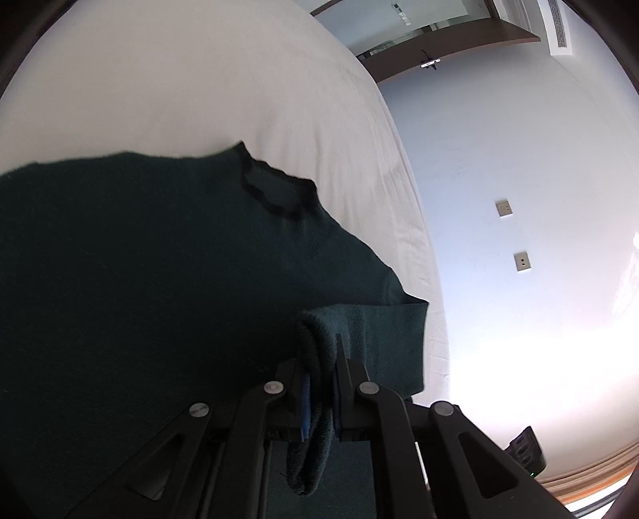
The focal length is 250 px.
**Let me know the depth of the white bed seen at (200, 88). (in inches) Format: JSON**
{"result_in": 6.2}

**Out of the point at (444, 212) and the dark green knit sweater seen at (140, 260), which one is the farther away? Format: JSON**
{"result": "point at (444, 212)"}

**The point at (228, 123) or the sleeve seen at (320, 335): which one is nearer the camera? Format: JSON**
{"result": "sleeve seen at (320, 335)"}

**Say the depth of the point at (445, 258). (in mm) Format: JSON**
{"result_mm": 1326}

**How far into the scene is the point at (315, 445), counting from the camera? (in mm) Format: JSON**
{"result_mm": 98}

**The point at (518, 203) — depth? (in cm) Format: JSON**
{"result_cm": 104.7}

